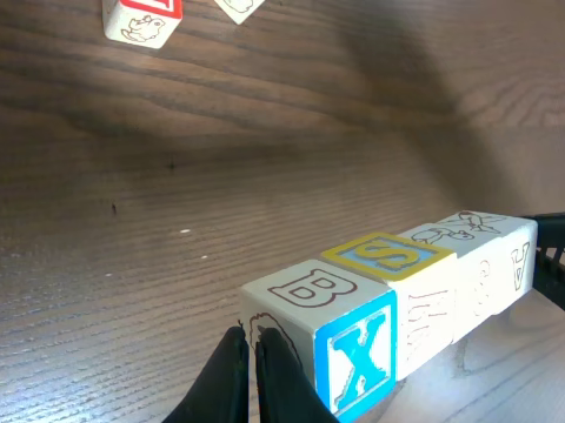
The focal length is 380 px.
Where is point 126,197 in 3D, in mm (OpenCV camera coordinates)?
(-77, -7, 184)

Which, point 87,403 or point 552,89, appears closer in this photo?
point 87,403

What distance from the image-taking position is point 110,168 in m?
0.180

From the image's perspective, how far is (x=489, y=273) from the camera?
0.131m

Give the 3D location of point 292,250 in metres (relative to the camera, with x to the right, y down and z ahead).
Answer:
(0.006, 0.025, 0.244)

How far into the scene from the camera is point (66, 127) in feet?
0.559

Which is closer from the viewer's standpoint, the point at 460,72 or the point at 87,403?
the point at 87,403

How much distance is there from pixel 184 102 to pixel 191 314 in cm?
11.5

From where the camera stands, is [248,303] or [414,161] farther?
[414,161]

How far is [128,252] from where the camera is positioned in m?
0.181

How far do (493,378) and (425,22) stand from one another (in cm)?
34.7

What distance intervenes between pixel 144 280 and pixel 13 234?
60mm

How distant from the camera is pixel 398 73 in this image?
33.7 centimetres

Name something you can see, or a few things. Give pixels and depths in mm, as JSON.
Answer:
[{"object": "table", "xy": [111, 106], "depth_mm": 184}]

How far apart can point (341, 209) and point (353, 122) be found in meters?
0.070

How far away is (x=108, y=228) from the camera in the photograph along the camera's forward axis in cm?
17.7

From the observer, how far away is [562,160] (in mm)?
550

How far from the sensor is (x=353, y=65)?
302 mm
